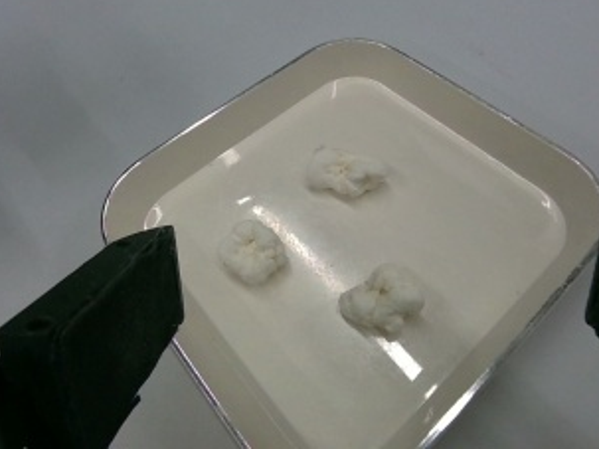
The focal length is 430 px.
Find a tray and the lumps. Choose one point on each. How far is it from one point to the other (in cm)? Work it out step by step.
Tray: pixel (536, 161), depth: about 17.1 cm
Lumps: pixel (382, 299), depth: about 14.2 cm
Gap across the image: about 8.1 cm
Depth gap = 17.1 - 14.2 = 2.9 cm
Distance = sqrt(gap across the image^2 + depth gap^2) = sqrt(8.1^2 + 2.9^2) = 8.6 cm
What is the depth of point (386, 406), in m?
0.136
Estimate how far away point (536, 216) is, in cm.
16.8
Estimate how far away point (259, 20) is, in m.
0.257
